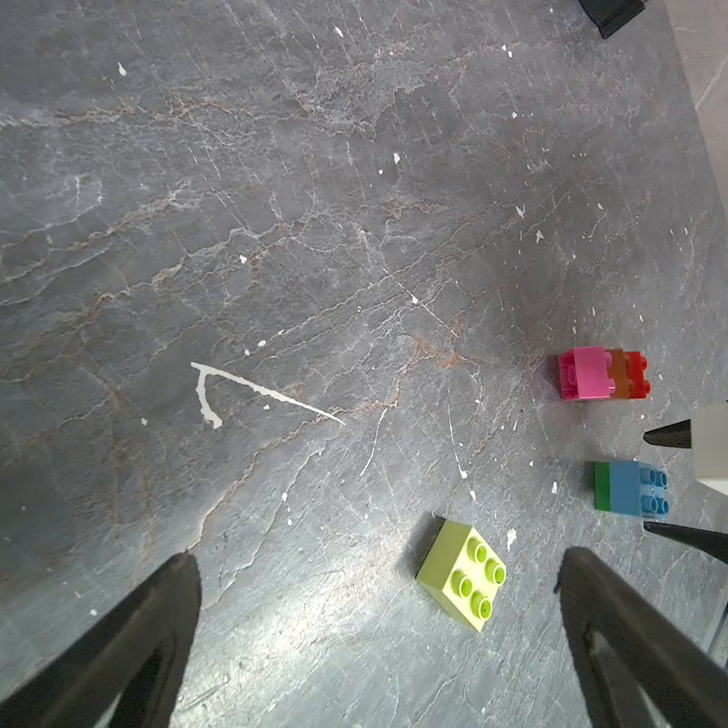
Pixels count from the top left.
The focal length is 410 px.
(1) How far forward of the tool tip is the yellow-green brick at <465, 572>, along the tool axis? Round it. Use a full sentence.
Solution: The approach depth from the fingertips to the yellow-green brick at <465, 572> is about 6 centimetres.
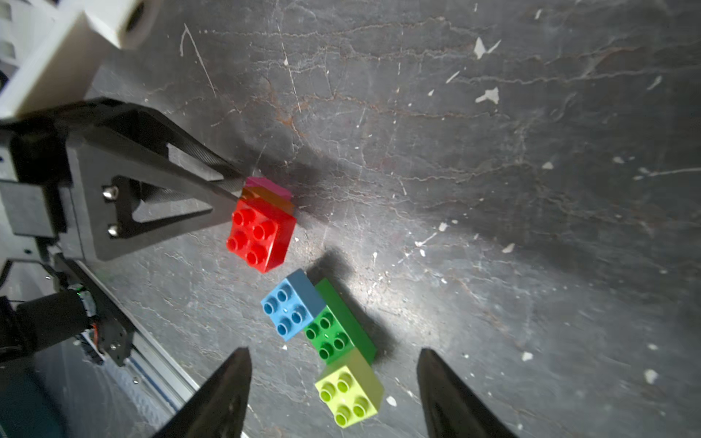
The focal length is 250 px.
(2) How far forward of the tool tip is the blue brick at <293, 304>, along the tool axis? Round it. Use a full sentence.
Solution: The approach depth from the fingertips to the blue brick at <293, 304> is about 6 centimetres.
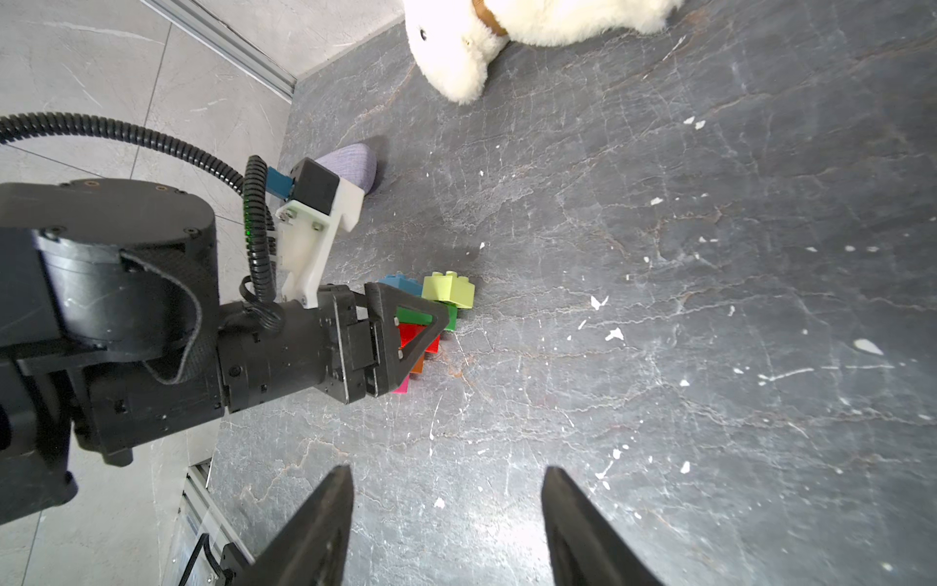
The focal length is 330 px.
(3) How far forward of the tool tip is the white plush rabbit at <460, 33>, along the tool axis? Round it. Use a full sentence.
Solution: The approach depth from the fingertips to the white plush rabbit at <460, 33> is about 28 centimetres.
